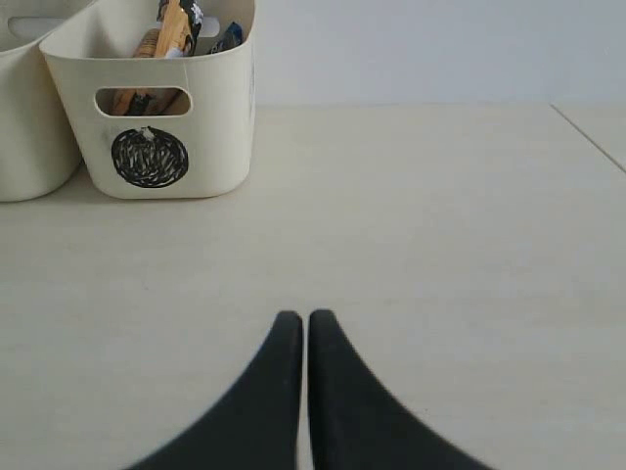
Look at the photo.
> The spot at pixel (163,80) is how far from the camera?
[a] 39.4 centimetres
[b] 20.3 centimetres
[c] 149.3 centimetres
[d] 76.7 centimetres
a
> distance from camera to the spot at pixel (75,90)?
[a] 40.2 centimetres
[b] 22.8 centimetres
a
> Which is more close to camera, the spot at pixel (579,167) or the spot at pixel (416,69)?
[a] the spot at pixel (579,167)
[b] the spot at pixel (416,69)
a
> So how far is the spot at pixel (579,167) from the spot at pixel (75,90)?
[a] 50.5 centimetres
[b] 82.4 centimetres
a
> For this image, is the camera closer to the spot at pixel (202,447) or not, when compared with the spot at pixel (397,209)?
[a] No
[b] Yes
b
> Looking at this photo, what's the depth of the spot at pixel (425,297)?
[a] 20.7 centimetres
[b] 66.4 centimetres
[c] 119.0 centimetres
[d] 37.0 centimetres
d
